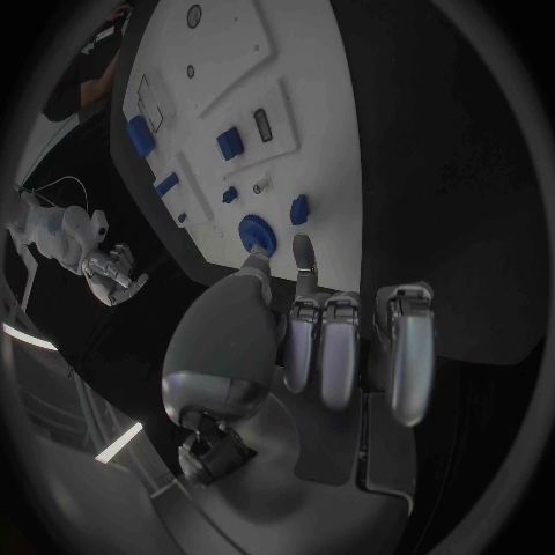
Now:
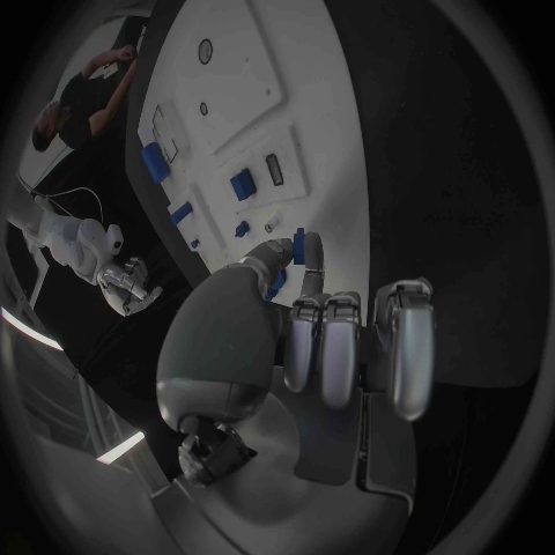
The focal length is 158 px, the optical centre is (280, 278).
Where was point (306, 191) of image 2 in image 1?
[296, 145]
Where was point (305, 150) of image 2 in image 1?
[295, 104]
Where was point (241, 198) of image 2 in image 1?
[227, 157]
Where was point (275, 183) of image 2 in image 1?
[264, 139]
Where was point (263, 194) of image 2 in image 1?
[250, 153]
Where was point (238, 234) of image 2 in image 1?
[226, 200]
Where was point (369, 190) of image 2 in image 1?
[361, 144]
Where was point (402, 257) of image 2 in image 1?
[397, 216]
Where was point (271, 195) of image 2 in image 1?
[259, 153]
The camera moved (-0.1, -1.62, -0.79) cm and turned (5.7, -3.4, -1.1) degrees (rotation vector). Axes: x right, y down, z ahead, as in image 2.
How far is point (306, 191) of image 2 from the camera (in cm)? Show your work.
Match in image 1: (296, 145)
Lens distortion: too large to triangulate
Depth by eye ≈ 13.1 cm
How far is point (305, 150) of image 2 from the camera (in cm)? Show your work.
Match in image 1: (295, 104)
Lens distortion: too large to triangulate
Depth by eye ≈ 11.5 cm
